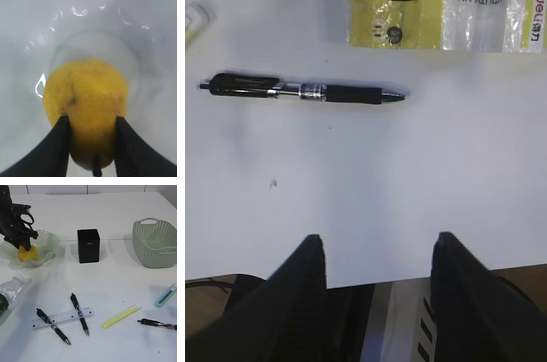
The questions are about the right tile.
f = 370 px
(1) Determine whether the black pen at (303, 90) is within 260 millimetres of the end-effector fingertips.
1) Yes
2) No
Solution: 1
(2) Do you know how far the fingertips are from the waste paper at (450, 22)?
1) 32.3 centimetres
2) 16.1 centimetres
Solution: 2
